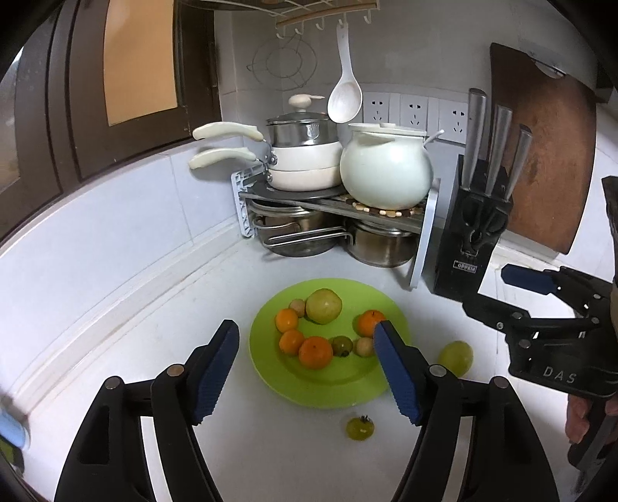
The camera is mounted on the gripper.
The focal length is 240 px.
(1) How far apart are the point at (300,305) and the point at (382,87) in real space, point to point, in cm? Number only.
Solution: 46.7
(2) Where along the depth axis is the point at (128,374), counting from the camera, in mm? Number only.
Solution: 257
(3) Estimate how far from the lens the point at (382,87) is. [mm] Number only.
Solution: 385
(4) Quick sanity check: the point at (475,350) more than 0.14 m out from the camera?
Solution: Yes.
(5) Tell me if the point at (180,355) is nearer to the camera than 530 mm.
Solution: Yes.
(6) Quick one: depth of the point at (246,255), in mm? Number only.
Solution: 505
